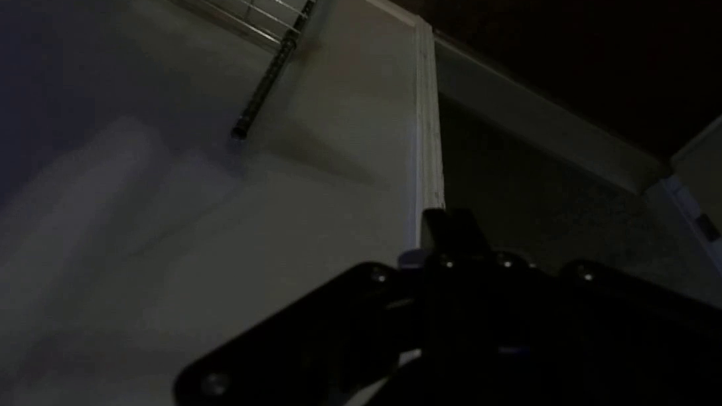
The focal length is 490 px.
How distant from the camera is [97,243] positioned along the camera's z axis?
458mm

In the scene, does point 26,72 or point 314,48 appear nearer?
point 26,72

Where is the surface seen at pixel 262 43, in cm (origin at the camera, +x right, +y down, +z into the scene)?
(-16.8, -27.2, 82.9)

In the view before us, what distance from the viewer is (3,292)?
1.287 feet

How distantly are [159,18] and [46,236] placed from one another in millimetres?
443

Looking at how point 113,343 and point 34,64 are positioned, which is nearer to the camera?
point 113,343

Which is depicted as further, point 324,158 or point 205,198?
point 324,158

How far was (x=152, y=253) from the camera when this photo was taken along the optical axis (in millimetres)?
478

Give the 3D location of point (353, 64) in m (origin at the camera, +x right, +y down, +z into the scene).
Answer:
(-0.015, -0.273, 0.953)

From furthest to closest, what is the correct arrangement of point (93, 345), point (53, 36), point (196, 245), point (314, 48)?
point (314, 48)
point (53, 36)
point (196, 245)
point (93, 345)

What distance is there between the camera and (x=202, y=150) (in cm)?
60.5

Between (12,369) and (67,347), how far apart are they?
0.121 feet

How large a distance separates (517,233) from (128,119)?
155.7 centimetres

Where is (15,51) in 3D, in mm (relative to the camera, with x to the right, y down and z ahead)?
(-402, -177, 568)

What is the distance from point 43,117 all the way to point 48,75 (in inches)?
2.86

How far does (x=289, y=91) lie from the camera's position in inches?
30.71

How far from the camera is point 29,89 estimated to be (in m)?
0.541

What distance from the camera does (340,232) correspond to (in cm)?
61.8

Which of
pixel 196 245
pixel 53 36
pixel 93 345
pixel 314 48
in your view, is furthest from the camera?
pixel 314 48

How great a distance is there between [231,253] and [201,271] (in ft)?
0.136

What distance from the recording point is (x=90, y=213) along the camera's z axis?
0.476 meters

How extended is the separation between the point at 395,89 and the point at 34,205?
67.0cm

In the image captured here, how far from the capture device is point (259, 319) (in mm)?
483
